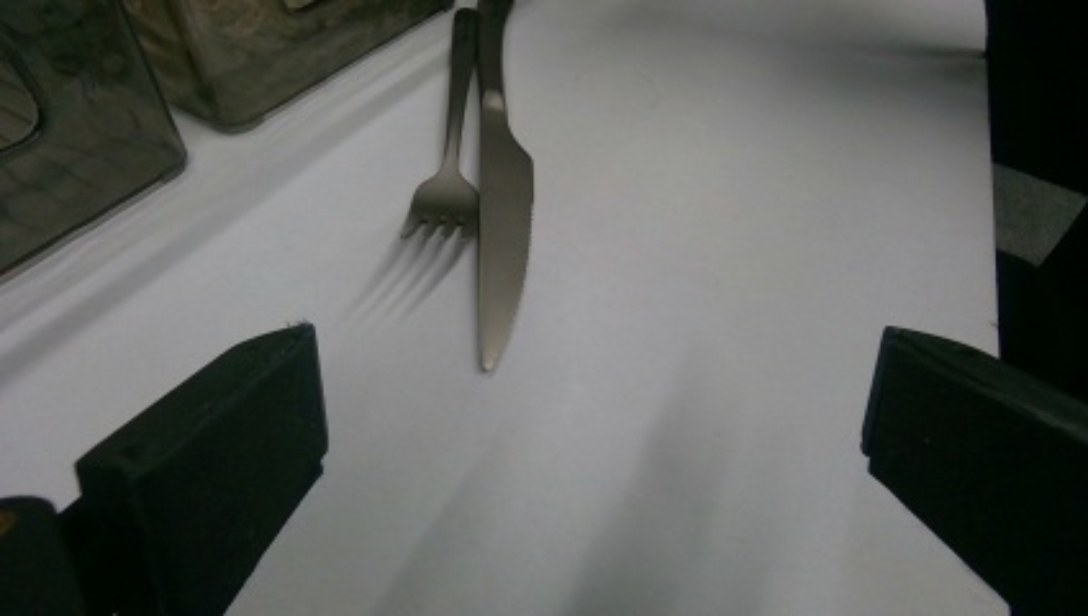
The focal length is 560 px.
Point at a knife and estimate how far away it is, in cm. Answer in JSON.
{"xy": [504, 160], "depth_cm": 20.8}
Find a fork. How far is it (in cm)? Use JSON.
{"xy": [442, 209], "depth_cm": 18.8}
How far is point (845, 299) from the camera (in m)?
0.189
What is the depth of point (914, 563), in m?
0.135
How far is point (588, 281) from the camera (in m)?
0.180
